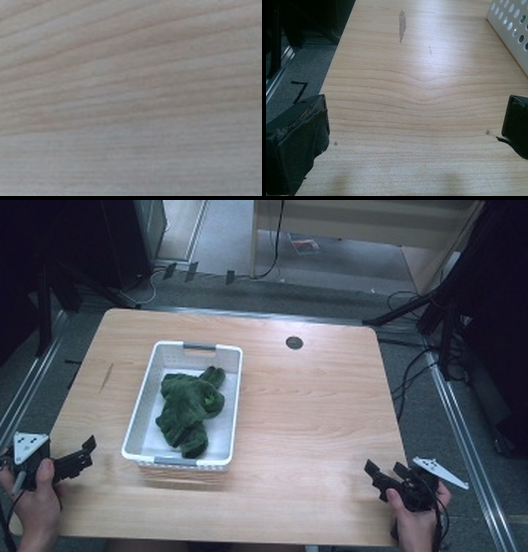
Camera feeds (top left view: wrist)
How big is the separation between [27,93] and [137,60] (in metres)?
0.043

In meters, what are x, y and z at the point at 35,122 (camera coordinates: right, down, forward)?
(-0.034, 0.009, 0.148)

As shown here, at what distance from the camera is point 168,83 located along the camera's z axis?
0.142 metres

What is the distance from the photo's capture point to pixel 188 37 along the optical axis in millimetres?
150

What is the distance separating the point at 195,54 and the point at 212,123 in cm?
2.7

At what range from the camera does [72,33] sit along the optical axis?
0.166 meters

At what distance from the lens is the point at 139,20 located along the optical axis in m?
0.160

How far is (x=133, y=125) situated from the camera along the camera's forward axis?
137 mm

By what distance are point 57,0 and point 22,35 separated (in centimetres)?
2.2

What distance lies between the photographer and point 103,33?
6.37 inches

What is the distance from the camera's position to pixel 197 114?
13.4cm

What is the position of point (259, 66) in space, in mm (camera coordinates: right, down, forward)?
(41, -10, 137)

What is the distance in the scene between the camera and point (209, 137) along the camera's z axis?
0.129m

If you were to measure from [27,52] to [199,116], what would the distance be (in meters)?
0.076

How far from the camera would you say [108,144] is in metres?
0.136

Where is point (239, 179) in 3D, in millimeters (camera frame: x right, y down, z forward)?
(30, 23, 120)

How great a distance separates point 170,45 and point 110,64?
0.074ft
